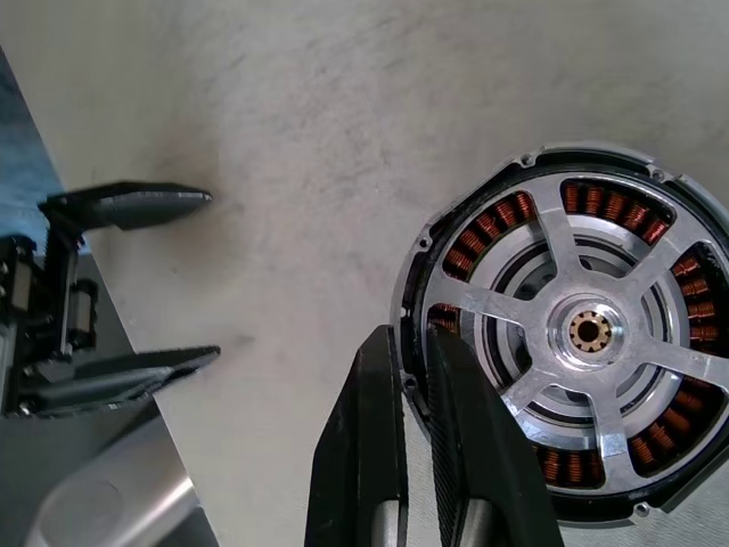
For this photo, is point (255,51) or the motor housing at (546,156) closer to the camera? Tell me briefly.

That's the motor housing at (546,156).

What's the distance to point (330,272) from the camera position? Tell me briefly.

It's about 7.5 inches away.

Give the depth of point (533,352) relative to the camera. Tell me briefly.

The depth is 3.8 inches.

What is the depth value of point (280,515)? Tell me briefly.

7.1 inches from the camera.

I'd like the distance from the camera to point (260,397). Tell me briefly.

Approximately 7.6 inches.

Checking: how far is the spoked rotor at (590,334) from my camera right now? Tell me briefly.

Looks like 3.7 inches.

